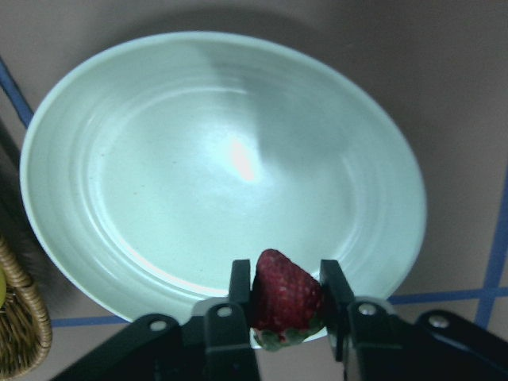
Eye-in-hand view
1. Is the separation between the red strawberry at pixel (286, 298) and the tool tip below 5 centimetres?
Yes
